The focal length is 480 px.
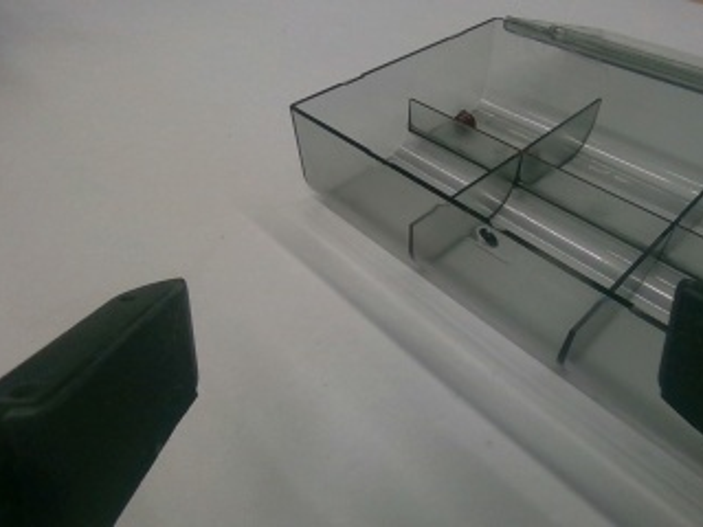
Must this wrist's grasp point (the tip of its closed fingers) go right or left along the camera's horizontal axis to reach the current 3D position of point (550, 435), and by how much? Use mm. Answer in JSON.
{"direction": "right", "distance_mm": 41}

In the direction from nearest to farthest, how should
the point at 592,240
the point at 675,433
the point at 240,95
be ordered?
the point at 675,433
the point at 592,240
the point at 240,95

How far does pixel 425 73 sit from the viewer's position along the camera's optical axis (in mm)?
206

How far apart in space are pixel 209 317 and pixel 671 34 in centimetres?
33.2

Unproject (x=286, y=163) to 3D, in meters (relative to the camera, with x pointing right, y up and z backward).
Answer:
(-0.030, 0.046, -0.222)

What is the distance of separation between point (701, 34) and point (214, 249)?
33.0cm

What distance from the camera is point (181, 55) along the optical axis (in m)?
0.313

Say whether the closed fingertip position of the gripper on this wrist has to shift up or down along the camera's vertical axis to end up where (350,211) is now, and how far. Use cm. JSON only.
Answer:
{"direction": "up", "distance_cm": 2.8}

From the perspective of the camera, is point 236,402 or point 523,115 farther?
point 523,115

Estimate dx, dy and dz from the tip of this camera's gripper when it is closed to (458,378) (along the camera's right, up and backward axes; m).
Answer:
(0.018, -0.026, -0.029)

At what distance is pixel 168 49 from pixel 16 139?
11.7 cm

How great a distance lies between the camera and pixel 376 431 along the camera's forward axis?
13.2 centimetres

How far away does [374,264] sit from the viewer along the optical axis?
0.578 ft

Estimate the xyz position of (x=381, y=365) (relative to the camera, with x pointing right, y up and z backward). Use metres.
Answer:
(0.009, -0.031, -0.146)

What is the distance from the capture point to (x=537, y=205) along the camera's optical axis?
18.1 cm

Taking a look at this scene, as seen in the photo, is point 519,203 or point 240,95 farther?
point 240,95

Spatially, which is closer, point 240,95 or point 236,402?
point 236,402

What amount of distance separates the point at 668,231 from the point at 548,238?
0.039m

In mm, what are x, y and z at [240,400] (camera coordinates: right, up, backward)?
(-32, -40, -140)

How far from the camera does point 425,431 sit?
0.429 ft

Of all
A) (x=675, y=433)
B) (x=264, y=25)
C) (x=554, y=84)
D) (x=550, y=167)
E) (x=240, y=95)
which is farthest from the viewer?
(x=264, y=25)

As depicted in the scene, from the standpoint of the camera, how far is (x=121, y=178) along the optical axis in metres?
0.221

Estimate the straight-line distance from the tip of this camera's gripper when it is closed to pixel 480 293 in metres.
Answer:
0.045

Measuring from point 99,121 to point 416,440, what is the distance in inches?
9.21

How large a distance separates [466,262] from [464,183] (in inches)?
2.56

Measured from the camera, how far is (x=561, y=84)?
0.705 feet

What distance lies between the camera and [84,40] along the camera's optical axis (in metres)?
0.340
